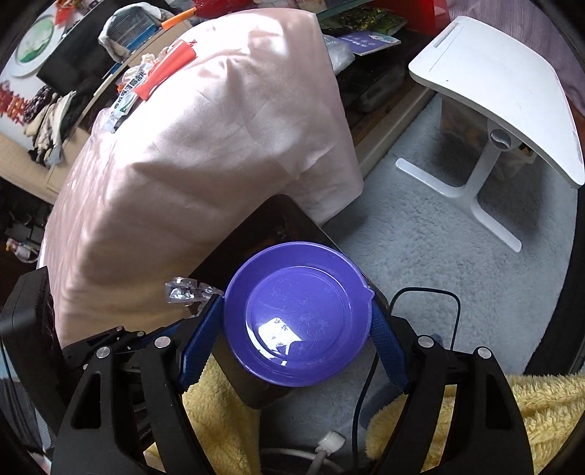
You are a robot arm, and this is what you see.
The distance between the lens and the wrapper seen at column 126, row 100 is 20.0 cm.
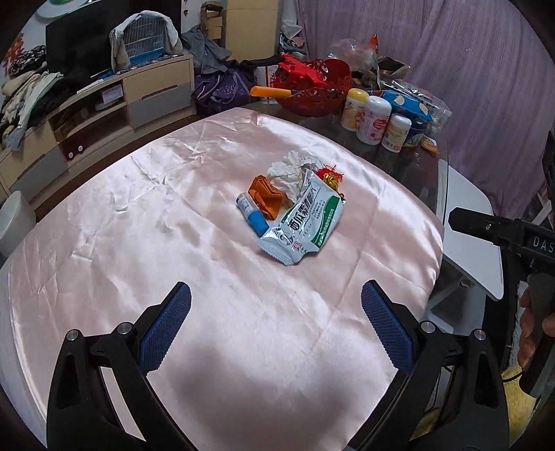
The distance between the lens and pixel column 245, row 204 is 24.7 cm.
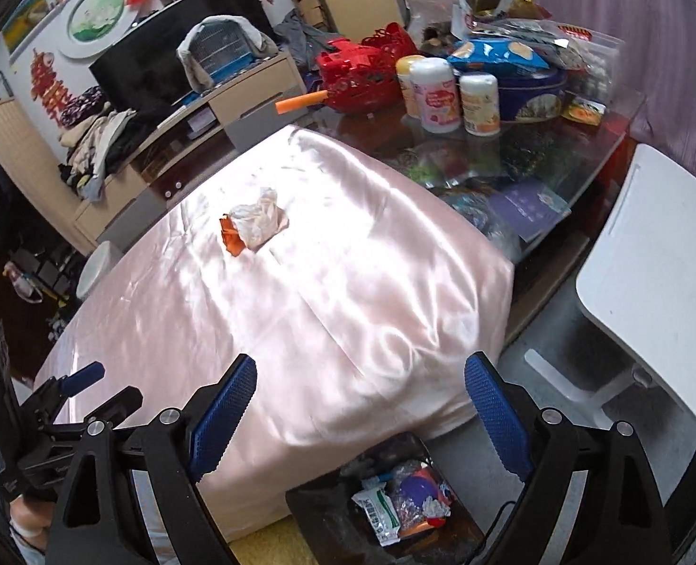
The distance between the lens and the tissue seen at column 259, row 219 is 31.6 cm.
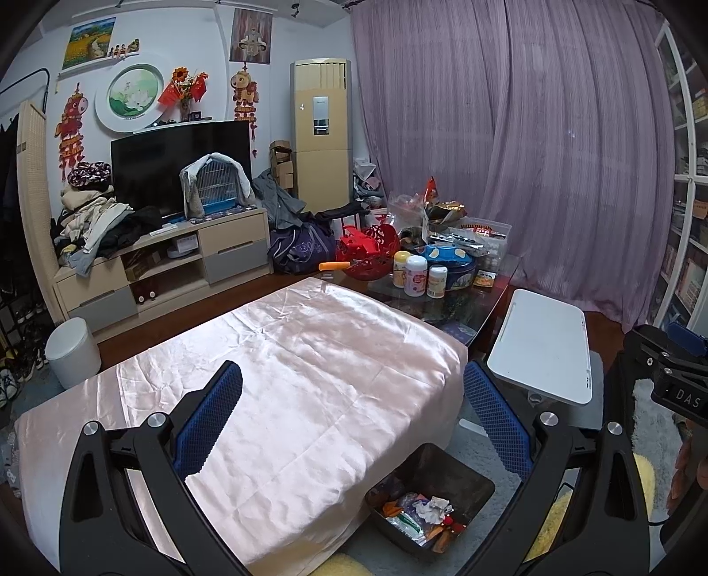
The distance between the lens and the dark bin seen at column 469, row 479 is 41.6 cm.
